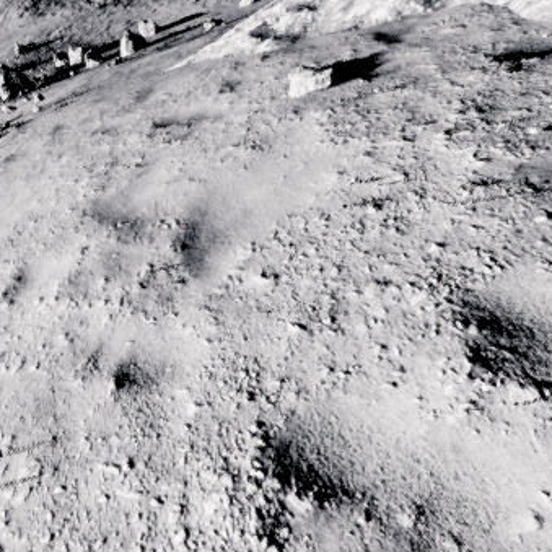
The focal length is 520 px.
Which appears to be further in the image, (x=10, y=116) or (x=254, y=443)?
(x=10, y=116)

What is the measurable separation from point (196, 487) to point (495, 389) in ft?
4.50

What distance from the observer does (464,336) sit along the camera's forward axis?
8.53ft

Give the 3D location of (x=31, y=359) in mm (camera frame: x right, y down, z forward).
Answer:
(-1864, 633, 3666)

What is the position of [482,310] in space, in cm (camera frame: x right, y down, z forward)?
(95, 18, 269)

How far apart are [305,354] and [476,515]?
1130 mm

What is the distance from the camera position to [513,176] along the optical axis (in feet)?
11.3

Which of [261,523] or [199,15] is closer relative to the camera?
[261,523]

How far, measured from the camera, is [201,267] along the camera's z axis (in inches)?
151

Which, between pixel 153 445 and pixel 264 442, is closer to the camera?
pixel 264 442

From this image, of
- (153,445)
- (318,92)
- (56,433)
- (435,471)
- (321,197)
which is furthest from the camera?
(318,92)

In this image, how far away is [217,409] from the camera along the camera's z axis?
8.87 ft

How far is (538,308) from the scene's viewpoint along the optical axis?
260 centimetres

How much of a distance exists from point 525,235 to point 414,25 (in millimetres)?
4610

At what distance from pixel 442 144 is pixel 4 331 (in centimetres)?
372

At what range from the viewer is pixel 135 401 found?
2945mm

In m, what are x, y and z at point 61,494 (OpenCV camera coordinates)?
(-1.16, 1.18, 2.56)

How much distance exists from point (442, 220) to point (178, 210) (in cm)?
231

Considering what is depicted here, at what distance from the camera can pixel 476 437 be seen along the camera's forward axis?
2.18m

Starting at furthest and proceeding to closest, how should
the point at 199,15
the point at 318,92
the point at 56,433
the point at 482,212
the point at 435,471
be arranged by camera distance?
the point at 199,15 → the point at 318,92 → the point at 482,212 → the point at 56,433 → the point at 435,471

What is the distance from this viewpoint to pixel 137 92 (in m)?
9.40

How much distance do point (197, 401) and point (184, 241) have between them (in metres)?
1.75

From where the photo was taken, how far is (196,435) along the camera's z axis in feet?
8.55
